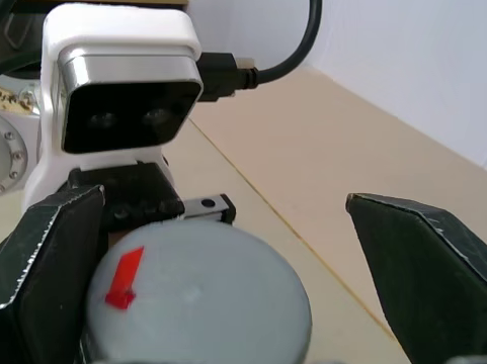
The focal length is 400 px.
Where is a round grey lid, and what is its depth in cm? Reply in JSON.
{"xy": [220, 305], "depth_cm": 8.5}
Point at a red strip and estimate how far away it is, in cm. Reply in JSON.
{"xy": [120, 295], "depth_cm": 8.5}
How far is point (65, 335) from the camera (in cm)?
7.2
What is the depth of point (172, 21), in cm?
12.3
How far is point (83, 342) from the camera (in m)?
0.079
